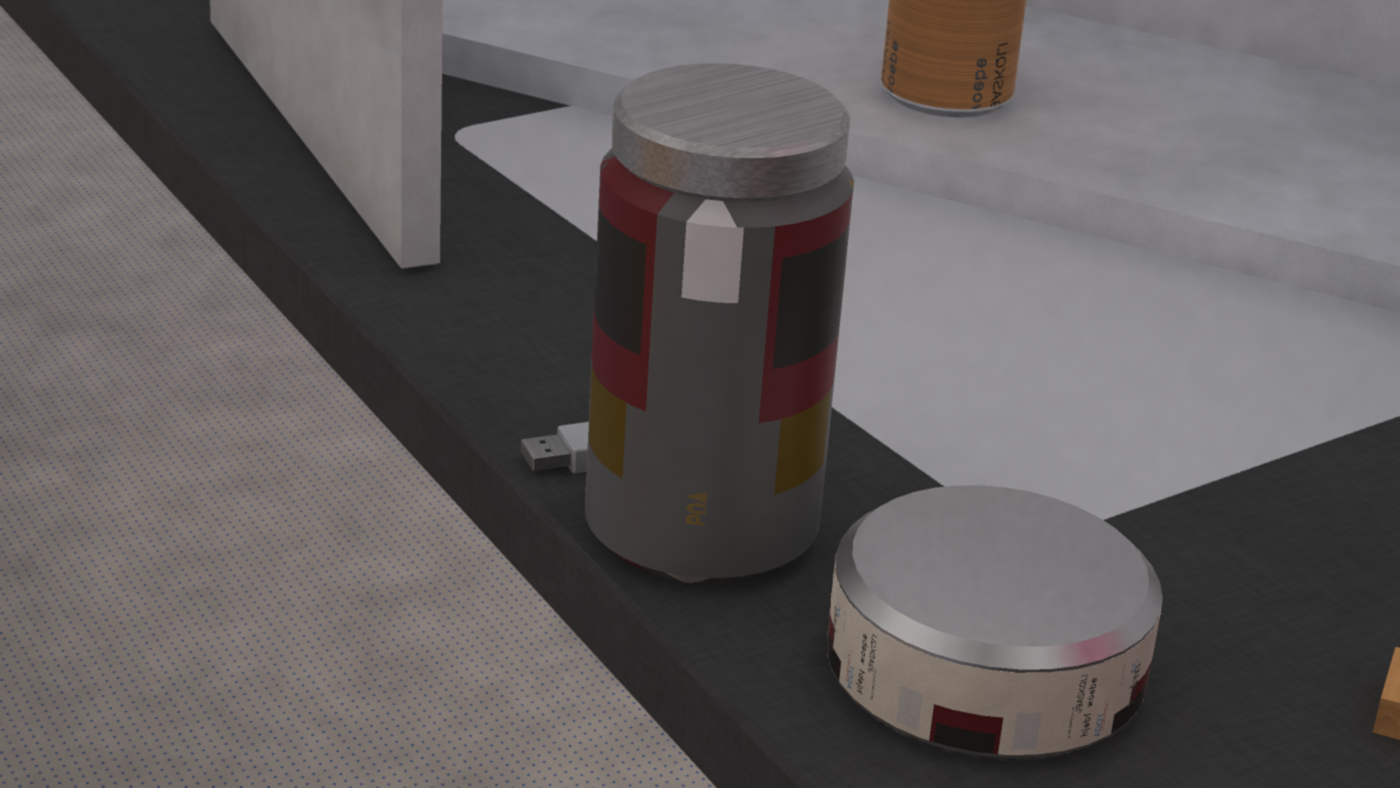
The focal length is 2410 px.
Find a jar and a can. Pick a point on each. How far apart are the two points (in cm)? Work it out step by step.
Jar: pixel (716, 319), depth ≈ 62.5 cm
Can: pixel (992, 622), depth ≈ 60.0 cm
Gap in the image plane ≈ 10.3 cm
Depth gap = 62.5 − 60.0 = 2.5 cm
Distance = √(gap in the image plane² + depth gap²) = √(10.3² + 2.5²) = 10.6 cm
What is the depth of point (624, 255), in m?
0.630
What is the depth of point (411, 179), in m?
0.813
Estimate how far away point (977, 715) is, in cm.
59.8
